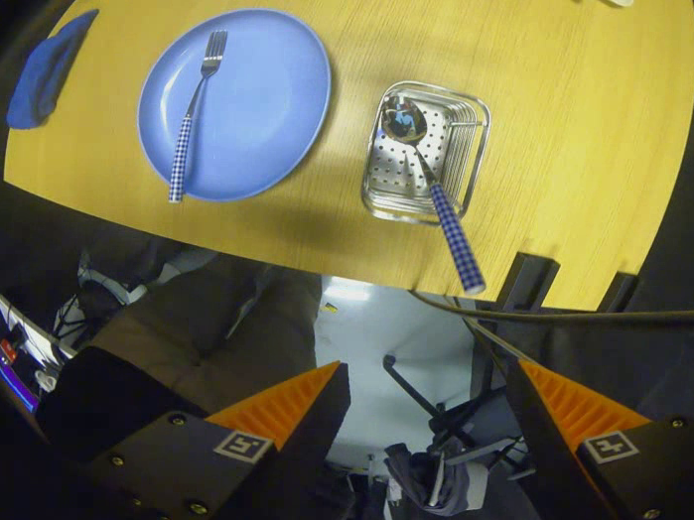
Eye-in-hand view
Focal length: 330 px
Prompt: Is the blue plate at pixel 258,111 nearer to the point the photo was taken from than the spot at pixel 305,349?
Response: yes

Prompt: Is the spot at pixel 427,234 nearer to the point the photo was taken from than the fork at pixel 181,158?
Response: no

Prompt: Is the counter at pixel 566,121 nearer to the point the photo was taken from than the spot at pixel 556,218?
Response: yes

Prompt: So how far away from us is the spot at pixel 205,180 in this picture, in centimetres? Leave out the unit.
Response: 30

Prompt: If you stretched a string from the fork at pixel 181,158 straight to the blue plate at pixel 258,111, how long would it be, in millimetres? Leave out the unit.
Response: 89

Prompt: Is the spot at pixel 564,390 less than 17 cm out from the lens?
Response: yes

